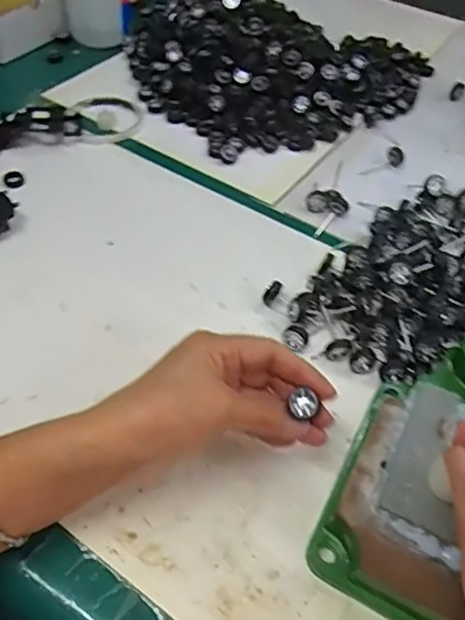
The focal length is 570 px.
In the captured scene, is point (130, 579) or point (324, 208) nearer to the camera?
point (130, 579)

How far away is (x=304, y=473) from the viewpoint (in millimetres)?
370

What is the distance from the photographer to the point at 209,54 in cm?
63.2

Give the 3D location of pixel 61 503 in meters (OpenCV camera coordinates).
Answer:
(-0.092, 0.105, 0.305)

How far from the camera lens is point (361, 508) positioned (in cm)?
32.6

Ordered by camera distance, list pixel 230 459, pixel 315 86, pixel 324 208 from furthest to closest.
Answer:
pixel 315 86 → pixel 324 208 → pixel 230 459

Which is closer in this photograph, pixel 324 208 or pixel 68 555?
pixel 68 555

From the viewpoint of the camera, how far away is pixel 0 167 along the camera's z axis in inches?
21.57

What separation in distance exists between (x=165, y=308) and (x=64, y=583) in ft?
0.72

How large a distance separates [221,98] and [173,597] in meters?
0.48

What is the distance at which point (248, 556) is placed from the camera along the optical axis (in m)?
0.34

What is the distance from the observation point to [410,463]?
34.4cm

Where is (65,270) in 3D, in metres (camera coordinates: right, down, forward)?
(-0.140, -0.033, 0.471)

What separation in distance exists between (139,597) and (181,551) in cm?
3.4

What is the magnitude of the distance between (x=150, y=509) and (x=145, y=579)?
4.1 cm

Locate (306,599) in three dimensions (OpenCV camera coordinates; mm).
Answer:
(41, 162, 324)

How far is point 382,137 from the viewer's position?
636mm

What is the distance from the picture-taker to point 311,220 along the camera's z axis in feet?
1.78

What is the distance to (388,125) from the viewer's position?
649mm

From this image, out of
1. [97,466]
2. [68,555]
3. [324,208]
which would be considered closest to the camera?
[97,466]

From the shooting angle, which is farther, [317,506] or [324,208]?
[324,208]

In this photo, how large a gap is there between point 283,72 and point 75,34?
0.29 meters
